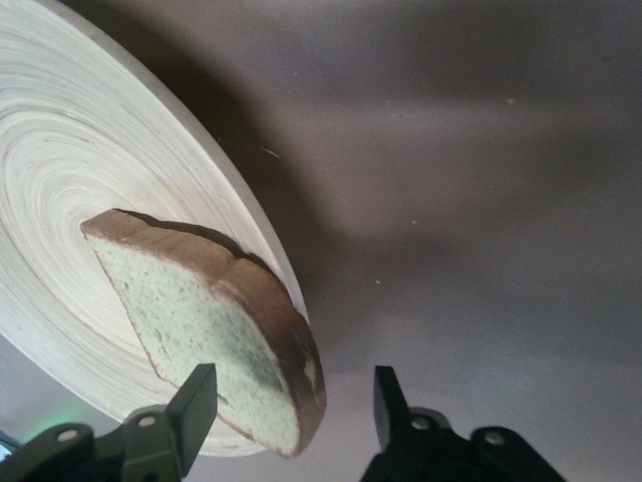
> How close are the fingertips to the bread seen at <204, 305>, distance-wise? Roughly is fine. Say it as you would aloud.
five centimetres
